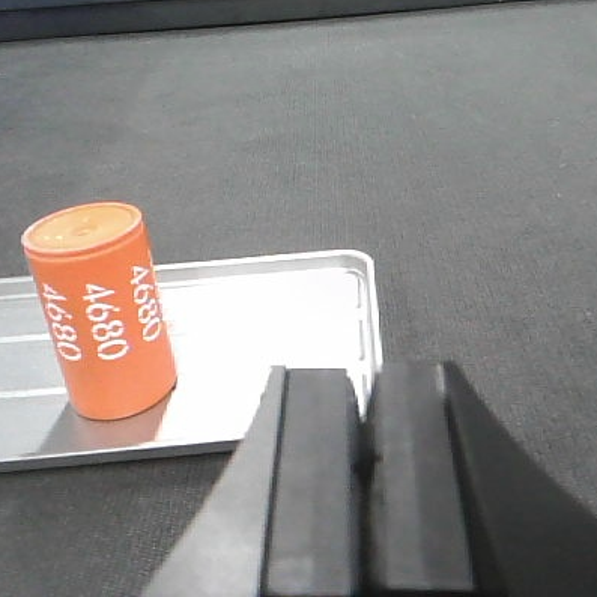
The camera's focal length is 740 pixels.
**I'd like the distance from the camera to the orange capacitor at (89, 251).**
287 mm.

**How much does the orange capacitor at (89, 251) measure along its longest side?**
91 mm.

